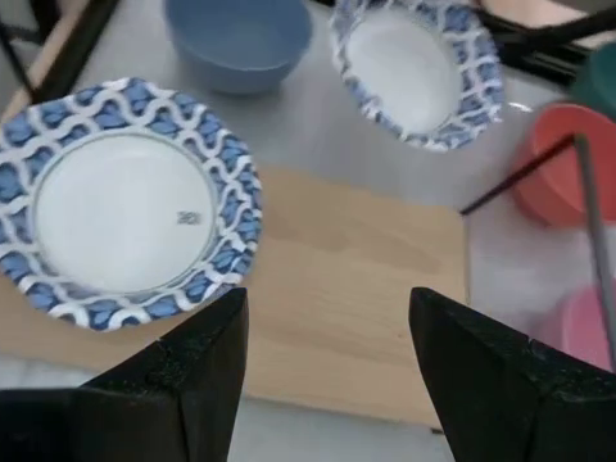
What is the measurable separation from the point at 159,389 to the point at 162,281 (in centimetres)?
23.6

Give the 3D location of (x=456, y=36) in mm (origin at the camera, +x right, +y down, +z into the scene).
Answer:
(140, -185, 399)

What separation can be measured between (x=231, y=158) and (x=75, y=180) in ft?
0.367

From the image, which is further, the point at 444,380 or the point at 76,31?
the point at 76,31

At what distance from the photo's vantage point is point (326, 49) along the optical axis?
1.722ft

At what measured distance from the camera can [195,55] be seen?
0.376 m

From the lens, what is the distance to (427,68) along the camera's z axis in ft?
1.328

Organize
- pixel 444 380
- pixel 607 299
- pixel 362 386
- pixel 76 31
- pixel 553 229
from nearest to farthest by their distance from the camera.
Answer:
1. pixel 444 380
2. pixel 607 299
3. pixel 362 386
4. pixel 76 31
5. pixel 553 229

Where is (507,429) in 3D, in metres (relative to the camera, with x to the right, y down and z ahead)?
(0.032, 0.032, 0.068)

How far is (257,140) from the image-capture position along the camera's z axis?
0.439 metres

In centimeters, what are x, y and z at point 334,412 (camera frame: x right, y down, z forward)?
(2.2, 15.2, 34.6)

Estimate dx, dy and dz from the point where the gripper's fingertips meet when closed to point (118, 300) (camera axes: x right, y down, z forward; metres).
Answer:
(-0.128, 0.025, 0.153)

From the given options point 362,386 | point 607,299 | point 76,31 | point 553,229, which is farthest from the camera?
point 553,229

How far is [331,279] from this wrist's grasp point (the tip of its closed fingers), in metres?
0.252

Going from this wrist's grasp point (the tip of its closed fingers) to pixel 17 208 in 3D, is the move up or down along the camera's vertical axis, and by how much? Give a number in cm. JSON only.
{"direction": "up", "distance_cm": 3.4}

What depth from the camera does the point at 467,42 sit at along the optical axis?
0.398 metres

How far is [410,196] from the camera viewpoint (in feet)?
1.513

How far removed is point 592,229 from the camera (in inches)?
10.81

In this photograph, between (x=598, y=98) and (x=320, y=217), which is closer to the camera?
(x=320, y=217)

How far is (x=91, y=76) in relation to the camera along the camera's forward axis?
41.7 cm

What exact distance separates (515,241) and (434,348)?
0.442m

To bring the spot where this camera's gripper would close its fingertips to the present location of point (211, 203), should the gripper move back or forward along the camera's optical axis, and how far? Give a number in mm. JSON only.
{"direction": "forward", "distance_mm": 203}

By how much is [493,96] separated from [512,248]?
181mm

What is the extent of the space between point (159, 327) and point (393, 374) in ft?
0.622

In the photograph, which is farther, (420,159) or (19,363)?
(420,159)

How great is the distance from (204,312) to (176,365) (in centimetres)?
2.5

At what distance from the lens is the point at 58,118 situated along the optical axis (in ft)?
0.893
